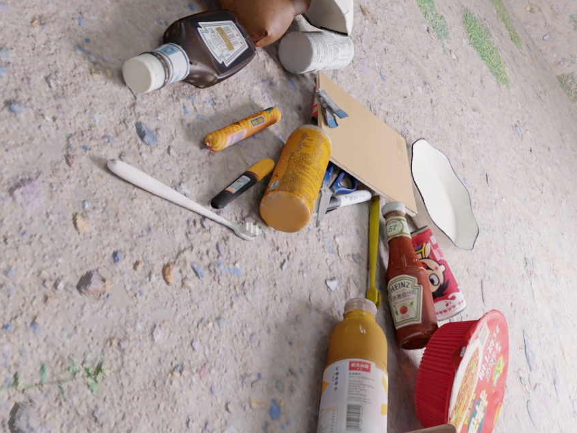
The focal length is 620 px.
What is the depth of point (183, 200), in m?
0.595
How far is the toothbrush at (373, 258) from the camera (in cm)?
85.1
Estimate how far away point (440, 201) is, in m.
1.039
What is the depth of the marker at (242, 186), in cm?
68.3
